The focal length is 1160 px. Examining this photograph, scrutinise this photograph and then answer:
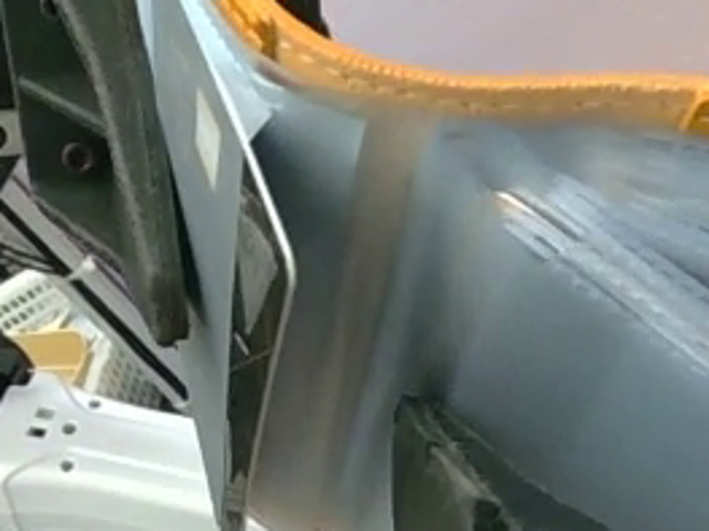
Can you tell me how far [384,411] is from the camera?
5.64 inches

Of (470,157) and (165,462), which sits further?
(165,462)

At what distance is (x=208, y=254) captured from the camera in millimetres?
148

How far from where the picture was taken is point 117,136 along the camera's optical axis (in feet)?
0.542

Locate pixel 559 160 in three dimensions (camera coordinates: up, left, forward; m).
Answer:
(0.010, -0.020, 0.116)

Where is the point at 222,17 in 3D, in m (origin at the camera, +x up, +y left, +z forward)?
(0.027, 0.014, 0.125)

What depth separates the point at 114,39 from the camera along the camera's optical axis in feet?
0.561

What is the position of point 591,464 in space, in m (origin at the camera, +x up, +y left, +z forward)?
(-0.021, -0.025, 0.127)

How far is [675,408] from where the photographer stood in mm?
119

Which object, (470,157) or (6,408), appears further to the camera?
(6,408)

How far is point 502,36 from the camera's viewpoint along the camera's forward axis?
696 mm

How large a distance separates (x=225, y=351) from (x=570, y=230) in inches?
1.95

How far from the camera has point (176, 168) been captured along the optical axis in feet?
0.519

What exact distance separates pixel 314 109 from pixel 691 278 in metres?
0.041

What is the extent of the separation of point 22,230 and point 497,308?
0.626 meters

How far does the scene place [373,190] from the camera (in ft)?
0.401

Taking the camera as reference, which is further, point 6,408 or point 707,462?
point 6,408

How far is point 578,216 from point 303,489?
0.061 m

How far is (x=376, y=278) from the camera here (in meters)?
0.130

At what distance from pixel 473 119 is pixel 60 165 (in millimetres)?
118

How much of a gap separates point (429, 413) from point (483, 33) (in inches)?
23.03
